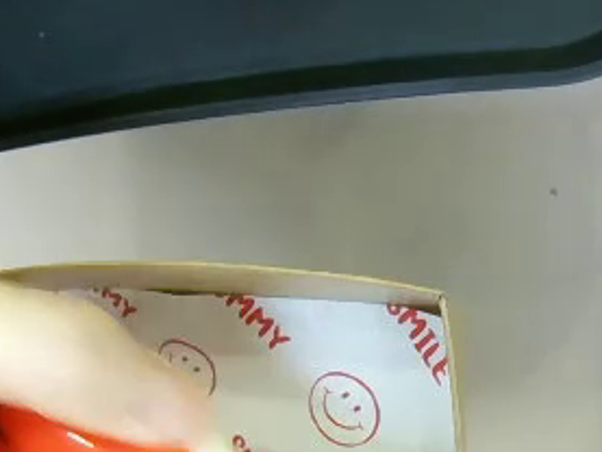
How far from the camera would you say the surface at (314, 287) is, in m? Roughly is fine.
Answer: 0.16 meters
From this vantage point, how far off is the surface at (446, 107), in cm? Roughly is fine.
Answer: 37 centimeters
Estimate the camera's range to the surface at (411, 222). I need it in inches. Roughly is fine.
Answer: 15 inches
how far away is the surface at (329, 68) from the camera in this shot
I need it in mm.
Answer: 255 millimeters
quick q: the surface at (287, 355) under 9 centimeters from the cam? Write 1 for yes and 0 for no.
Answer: 0
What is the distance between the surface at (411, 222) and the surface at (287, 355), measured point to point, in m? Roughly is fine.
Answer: 0.23 meters
